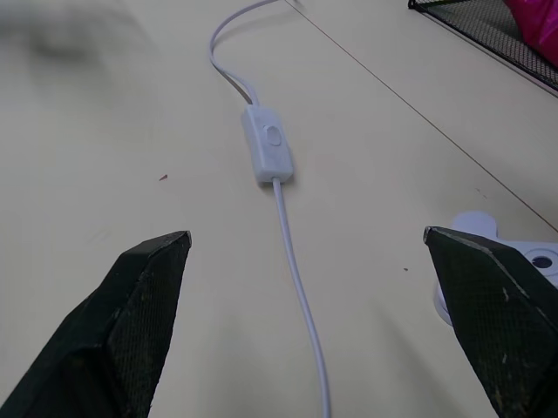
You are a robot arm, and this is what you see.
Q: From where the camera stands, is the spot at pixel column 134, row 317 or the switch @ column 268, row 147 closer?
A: spot at pixel column 134, row 317
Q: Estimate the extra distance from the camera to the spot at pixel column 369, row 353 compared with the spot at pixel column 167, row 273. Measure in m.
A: 0.094
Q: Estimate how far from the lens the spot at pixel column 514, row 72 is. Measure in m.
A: 0.407
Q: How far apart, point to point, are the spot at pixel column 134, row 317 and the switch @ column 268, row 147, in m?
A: 0.180
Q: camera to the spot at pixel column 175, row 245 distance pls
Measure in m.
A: 0.092
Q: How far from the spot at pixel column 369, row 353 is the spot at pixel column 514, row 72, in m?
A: 0.407
